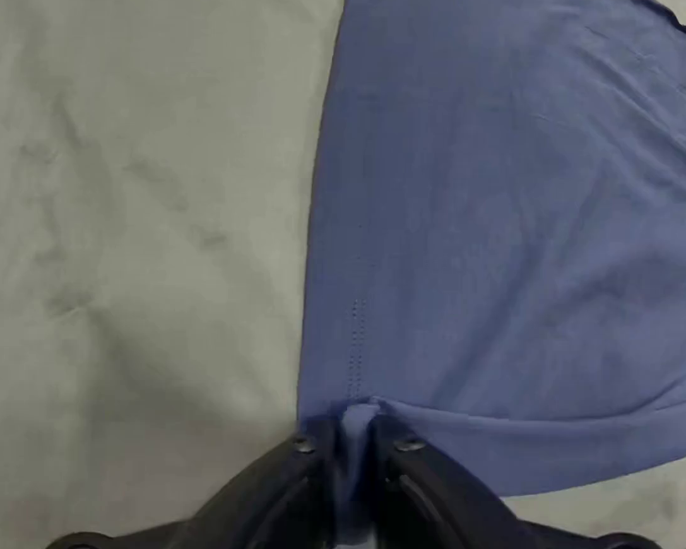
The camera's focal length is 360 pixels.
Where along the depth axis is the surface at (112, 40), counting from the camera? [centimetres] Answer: 13.8 centimetres
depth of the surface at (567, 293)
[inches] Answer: 5.7 inches
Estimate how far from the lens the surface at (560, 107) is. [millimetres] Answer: 160 millimetres
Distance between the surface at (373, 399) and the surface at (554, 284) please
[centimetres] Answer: 9.5 centimetres
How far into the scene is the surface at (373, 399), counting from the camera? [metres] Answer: 0.129 metres
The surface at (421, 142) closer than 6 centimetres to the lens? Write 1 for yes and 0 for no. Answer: 0
